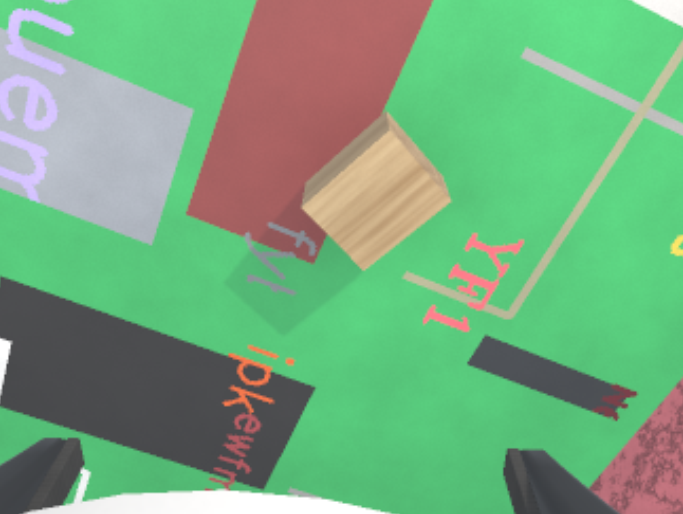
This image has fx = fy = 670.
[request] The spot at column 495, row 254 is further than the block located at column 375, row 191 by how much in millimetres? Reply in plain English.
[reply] In this image, the spot at column 495, row 254 is behind the block located at column 375, row 191 by roughly 40 mm.
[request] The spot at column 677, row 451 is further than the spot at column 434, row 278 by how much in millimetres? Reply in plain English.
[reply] In this image, the spot at column 677, row 451 is behind the spot at column 434, row 278 by roughly 463 mm.
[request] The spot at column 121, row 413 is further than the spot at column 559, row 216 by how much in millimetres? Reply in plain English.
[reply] In this image, the spot at column 121, row 413 is behind the spot at column 559, row 216 by roughly 47 mm.
